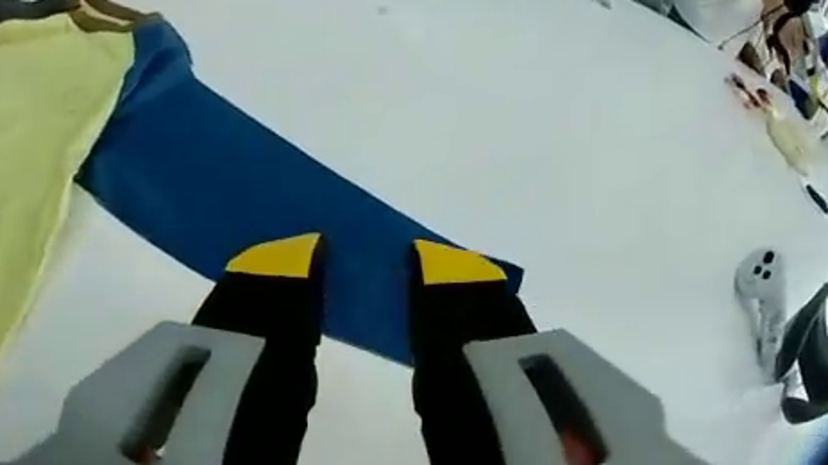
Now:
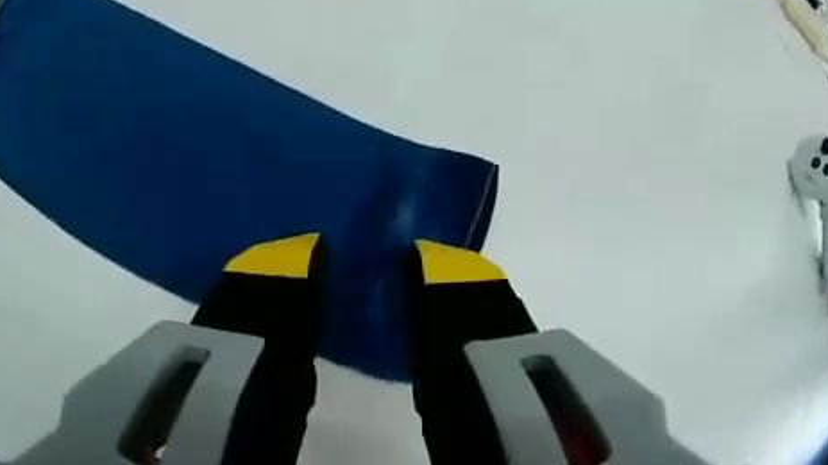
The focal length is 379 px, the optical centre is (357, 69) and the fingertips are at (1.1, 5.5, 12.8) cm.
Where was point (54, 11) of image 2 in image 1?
[179, 104]
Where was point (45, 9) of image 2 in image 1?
[170, 101]
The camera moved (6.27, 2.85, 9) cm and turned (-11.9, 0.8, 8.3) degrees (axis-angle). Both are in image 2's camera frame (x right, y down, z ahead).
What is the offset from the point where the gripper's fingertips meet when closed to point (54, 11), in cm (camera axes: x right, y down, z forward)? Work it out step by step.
Match in image 1: (179, 104)
Lens distortion: too large to triangulate
Depth by eye ~ 18.4 cm
Right of the camera ~ -19.6 cm
Down from the camera ~ -3.7 cm
Offset = (right, down, depth) - fingertips = (-19.6, -3.7, 18.4) - (1.1, 5.5, 12.8) = (-20.7, -9.2, 5.6) cm
Between the fingers? no
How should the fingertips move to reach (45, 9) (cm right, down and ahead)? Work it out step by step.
Match in image 1: (170, 101)
Lens distortion: too large to triangulate
Depth by eye ~ 18.5 cm
Right of the camera ~ -20.7 cm
Down from the camera ~ -4.0 cm
Offset = (right, down, depth) - fingertips = (-20.7, -4.0, 18.5) - (1.1, 5.5, 12.8) = (-21.8, -9.5, 5.7) cm
Between the fingers? no
